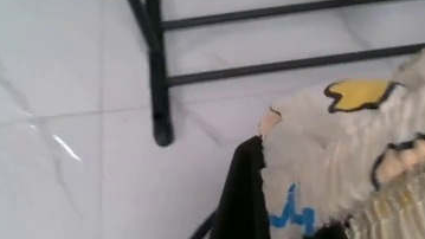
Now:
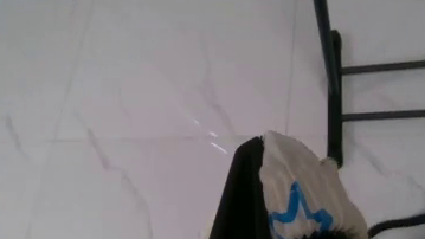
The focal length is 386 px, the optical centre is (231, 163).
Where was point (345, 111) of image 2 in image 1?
[170, 74]
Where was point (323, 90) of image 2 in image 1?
[143, 51]
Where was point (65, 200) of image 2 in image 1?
out of view
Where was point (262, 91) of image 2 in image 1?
[65, 58]
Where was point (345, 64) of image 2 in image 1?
[165, 18]
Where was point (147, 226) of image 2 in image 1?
out of view
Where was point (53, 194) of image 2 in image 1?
out of view
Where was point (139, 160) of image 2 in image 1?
out of view
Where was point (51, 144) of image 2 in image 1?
out of view
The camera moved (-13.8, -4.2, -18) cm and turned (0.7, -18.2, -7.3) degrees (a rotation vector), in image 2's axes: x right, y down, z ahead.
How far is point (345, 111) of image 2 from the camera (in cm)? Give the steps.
Same point in image 1: (170, 74)
Lens distortion: small
With the camera's turn undone = (170, 74) rotated by (-0.7, 18.2, 7.3) degrees = (305, 79)
Shift in x = 305 - 345 = -40 px
Pixels from centre = 305 - 231 = 74 px
Depth = (focal length * move right - pixels from centre * move ahead) / shift = (386 * (-13.8) - 74 * (-18)) / (-40) = (-5326.8 - (-1332)) / (-40) = -3994.8 / (-40) = 99.9 cm
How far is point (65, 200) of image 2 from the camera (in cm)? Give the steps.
Same point in image 1: out of view, so can't triangulate
Depth by eye ≈ 110.7 cm
